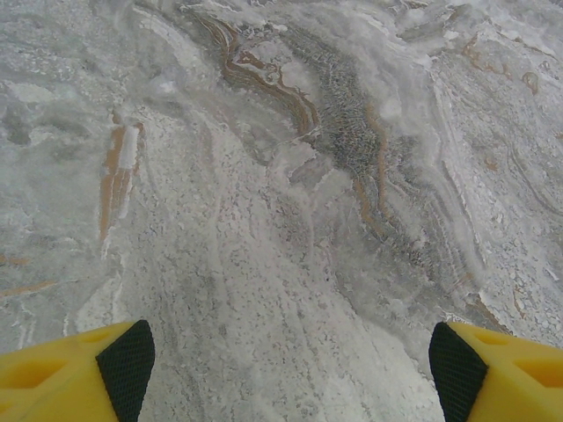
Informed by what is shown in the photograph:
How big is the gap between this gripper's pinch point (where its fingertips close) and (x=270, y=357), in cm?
5.3

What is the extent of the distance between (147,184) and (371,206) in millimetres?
103

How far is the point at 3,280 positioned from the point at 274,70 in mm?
146

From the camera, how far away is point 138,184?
0.474 feet

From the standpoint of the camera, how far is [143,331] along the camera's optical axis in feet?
0.29

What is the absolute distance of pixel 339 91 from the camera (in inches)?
7.13

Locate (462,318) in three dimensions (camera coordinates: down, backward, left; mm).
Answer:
(52, -165, -85)

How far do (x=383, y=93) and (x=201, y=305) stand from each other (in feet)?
0.47

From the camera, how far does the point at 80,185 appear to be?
0.14 metres

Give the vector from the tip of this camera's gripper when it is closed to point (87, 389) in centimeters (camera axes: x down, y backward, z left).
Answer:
(-0.1, 2.8, 3.9)

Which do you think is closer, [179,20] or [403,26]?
[179,20]

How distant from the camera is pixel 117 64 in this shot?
6.13 inches

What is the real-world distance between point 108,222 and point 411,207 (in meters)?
0.14

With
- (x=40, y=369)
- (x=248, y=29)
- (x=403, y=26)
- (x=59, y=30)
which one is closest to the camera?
(x=40, y=369)

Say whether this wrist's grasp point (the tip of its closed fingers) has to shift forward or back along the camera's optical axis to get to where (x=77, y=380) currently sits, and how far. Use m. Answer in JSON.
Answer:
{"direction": "back", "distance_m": 0.030}

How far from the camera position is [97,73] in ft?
0.50

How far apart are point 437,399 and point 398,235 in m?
0.07

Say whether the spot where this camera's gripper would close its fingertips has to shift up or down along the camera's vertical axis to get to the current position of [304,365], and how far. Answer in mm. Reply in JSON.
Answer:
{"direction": "down", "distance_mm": 29}

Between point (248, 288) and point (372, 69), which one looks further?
point (372, 69)

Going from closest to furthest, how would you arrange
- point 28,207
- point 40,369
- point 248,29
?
point 40,369 < point 28,207 < point 248,29

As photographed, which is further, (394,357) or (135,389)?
(394,357)

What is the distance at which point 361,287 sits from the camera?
15.7cm

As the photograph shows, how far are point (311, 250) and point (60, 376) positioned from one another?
0.11 meters

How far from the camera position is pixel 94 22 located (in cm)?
15.8

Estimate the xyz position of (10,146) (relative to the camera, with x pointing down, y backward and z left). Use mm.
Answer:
(-26, -136, 110)

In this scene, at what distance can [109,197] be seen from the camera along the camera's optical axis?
14.0 cm

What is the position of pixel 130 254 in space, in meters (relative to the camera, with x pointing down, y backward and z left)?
(0.017, -0.137, 0.062)
